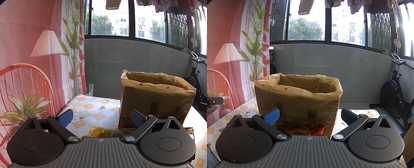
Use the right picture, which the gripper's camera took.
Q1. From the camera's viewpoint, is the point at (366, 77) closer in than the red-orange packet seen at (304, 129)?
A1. no

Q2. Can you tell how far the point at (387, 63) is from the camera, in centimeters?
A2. That's 136.5 centimeters.

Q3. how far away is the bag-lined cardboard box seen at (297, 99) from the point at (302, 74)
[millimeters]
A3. Roughly 1346 millimeters in a straight line.

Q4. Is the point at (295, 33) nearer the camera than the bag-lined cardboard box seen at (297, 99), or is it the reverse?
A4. The nearer one is the bag-lined cardboard box seen at (297, 99).

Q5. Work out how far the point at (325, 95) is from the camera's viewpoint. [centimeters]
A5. Maybe 25.0 centimeters.

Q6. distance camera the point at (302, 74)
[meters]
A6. Roughly 1.592 meters from the viewpoint.

